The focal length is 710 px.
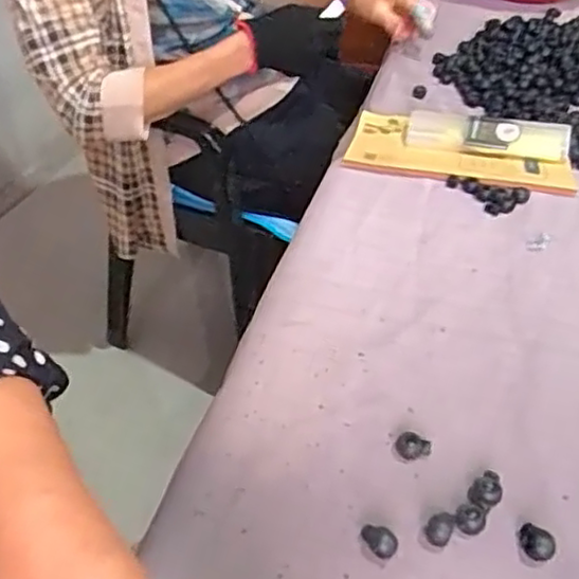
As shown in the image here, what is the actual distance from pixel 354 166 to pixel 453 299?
0.673 ft

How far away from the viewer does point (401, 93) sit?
0.90 m

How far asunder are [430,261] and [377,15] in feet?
1.67

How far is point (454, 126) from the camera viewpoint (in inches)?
29.10

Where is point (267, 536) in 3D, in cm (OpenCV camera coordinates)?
(-1.3, 13.2, 39.0)

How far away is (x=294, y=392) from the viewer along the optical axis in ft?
1.53

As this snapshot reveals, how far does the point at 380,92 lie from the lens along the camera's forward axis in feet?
3.02

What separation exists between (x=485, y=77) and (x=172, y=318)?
0.84 metres

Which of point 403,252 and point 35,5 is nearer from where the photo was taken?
point 403,252

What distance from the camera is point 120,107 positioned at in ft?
2.73

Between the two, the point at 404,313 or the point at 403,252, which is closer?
the point at 404,313

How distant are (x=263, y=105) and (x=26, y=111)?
798 millimetres

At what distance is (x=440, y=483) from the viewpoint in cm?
41.4

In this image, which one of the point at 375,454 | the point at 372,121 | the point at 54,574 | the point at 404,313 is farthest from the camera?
the point at 372,121

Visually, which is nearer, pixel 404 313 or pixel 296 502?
pixel 296 502

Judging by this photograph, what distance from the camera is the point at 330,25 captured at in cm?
89.8

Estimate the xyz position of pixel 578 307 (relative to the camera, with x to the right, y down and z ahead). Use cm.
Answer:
(21.0, 1.2, 53.5)

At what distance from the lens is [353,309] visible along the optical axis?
0.53 meters

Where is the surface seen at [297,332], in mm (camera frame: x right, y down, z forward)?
(6, 30, 505)

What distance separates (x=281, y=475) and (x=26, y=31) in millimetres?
657

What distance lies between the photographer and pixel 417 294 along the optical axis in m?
0.54

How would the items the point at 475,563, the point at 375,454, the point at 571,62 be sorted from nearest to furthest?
the point at 475,563 → the point at 375,454 → the point at 571,62

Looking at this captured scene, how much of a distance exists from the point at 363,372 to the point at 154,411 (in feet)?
2.51
